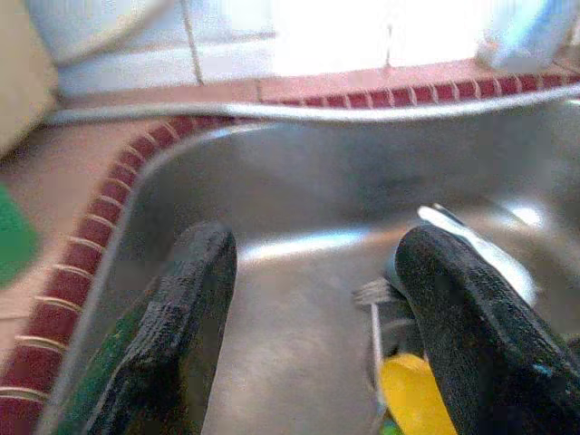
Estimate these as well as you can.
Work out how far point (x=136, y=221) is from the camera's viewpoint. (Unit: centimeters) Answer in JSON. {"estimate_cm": 23.0}
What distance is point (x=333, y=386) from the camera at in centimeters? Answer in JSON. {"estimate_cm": 28.1}
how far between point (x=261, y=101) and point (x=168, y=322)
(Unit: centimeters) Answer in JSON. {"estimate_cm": 27.9}
